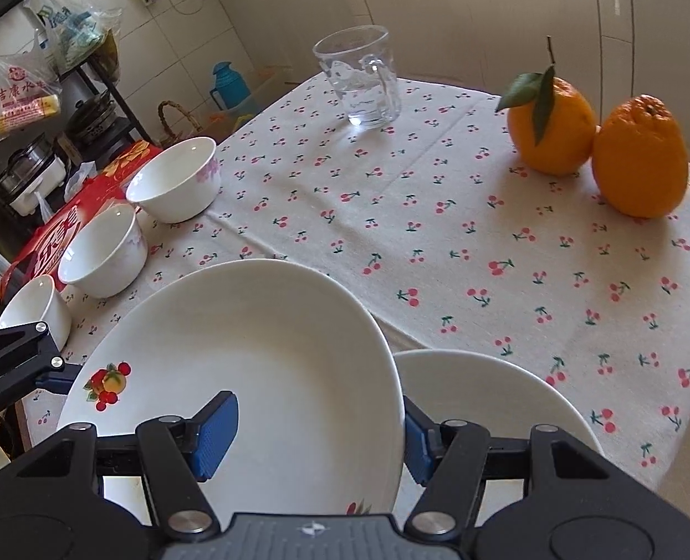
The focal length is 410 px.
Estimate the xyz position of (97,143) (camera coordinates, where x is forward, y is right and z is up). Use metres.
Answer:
(1.271, -0.899, 0.526)

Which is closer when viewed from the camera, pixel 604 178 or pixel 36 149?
pixel 604 178

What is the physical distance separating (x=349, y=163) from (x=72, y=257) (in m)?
0.312

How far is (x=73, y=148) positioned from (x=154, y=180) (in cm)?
116.0

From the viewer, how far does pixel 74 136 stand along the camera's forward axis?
1.238 m

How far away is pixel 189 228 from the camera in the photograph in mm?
406

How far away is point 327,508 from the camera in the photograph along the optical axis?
0.128 metres

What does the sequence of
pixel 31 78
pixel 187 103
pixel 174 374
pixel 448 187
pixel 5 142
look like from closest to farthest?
pixel 174 374 < pixel 448 187 < pixel 31 78 < pixel 5 142 < pixel 187 103

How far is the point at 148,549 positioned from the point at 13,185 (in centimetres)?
147.3

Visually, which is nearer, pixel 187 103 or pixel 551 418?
pixel 551 418

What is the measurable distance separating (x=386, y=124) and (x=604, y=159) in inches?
9.37

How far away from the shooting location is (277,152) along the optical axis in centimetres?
44.8

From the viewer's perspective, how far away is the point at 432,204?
0.323 meters

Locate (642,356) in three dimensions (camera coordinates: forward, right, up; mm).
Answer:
(196, 178, -41)

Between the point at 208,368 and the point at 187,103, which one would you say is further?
the point at 187,103

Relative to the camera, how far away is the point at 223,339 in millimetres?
184

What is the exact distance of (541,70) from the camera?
2.979 ft

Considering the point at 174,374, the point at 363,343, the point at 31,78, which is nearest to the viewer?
the point at 363,343

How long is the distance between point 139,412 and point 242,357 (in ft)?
0.181

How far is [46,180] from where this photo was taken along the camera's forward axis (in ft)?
3.502

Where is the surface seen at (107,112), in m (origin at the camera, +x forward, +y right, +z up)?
(1.282, -0.877, 0.652)

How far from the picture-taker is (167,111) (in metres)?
1.571

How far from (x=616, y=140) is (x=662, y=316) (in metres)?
0.119
